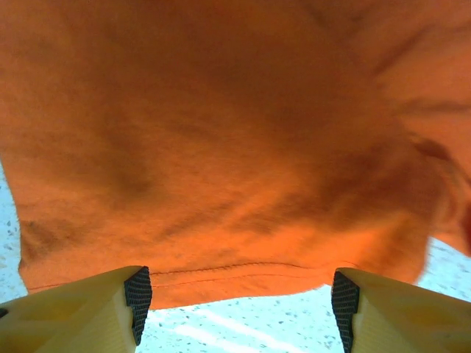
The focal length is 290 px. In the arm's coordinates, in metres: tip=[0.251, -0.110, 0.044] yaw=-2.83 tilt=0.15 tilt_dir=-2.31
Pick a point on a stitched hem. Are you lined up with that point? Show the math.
Stitched hem: pixel (235, 278)
Going straight down, the gripper lands at: (230, 226)
Gap right in the picture ≈ 0.002 m
Gap up in the picture ≈ -0.029 m
Picture right, in the arm's axes = (cos(yaw), sin(yaw)) = (cos(-2.83), sin(-2.83)) = (-0.952, -0.307)
Picture up, in the arm's axes = (-sin(yaw), cos(yaw)) = (0.307, -0.952)
Move = gap right × picture right + gap up × picture up = 0.002 × (-0.952, -0.307) + (-0.029) × (0.307, -0.952) = (-0.011, 0.027) m
Goal = tip + move = (0.251, -0.110) + (-0.011, 0.027) = (0.240, -0.083) m
Length of the move = √((-0.011)² + 0.027²) = 0.029 m
Lined up (within 0.02 m)? 0.029 ≥ 0.02, so no
